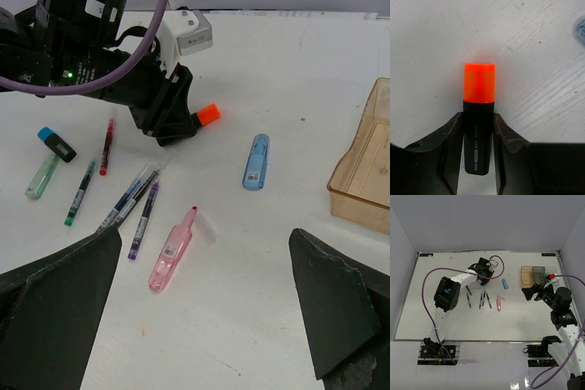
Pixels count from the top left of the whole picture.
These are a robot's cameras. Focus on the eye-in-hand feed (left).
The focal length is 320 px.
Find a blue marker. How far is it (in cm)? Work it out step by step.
Pixel: (256, 162)
Endpoints: (247, 160), (267, 164)
Size in the image = √((267 - 247)² + (164 - 160)²) = 20 px
True size ≈ 2.7 cm
Depth = focal length × true size / size in the image = 320 × 2.7 / 20 = 43.2 cm
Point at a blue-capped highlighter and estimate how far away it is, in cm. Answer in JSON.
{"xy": [56, 144], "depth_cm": 55.3}
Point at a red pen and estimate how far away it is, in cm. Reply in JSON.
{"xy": [106, 146], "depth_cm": 52.4}
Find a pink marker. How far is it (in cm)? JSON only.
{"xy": [172, 249], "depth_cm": 39.3}
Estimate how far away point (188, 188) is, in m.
0.444
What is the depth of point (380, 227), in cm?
33.0
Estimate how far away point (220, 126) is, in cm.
48.2
